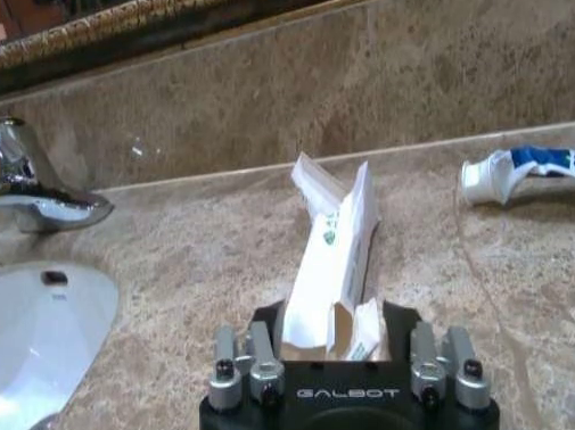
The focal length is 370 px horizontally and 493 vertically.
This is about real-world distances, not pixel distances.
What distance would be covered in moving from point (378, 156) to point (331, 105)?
6.8 centimetres

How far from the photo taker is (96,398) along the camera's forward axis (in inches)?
10.33

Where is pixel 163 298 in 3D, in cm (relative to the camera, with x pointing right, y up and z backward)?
(-10.5, -5.3, -32.7)

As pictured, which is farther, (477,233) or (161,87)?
(161,87)

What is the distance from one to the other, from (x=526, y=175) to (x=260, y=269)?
8.44 inches

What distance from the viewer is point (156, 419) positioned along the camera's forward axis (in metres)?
0.233

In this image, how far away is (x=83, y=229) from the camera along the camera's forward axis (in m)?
0.496

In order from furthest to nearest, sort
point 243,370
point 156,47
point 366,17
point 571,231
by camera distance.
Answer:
1. point 156,47
2. point 366,17
3. point 571,231
4. point 243,370

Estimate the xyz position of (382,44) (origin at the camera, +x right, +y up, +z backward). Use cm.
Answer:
(9.8, 13.2, -37.3)

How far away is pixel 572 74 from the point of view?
32.6cm

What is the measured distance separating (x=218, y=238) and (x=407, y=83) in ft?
0.751

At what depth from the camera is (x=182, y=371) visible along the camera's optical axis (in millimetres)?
257

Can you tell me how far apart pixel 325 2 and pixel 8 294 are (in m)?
0.483

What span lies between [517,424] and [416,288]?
90mm

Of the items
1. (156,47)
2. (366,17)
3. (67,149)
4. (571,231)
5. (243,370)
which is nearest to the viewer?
(243,370)

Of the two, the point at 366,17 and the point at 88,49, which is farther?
the point at 88,49

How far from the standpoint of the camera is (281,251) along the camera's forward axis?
32.5 cm

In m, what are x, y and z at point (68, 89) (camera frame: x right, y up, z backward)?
(-0.297, 0.129, -0.524)

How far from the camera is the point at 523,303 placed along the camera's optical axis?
0.213 meters

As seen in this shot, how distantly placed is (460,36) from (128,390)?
1.190ft

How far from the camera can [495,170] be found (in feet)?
0.871

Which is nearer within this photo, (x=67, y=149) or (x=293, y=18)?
(x=293, y=18)

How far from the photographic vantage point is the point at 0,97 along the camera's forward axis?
570 mm
